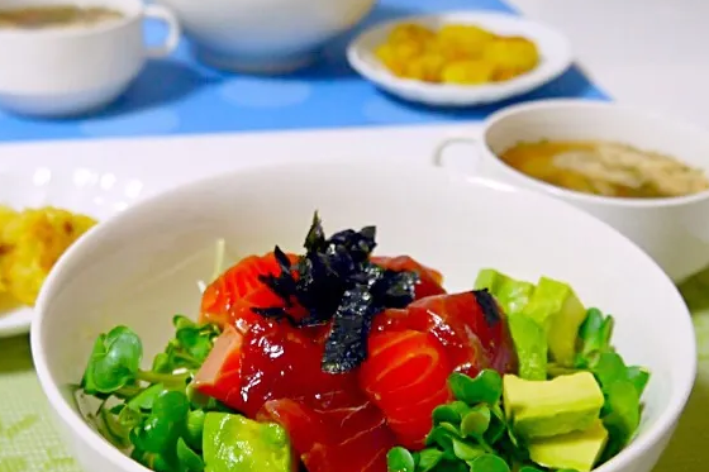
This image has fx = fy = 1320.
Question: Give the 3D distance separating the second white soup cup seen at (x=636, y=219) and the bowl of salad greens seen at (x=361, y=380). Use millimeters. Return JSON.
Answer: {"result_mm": 144}

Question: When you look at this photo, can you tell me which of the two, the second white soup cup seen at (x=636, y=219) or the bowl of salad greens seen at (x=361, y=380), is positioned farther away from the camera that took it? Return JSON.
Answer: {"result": "second white soup cup"}

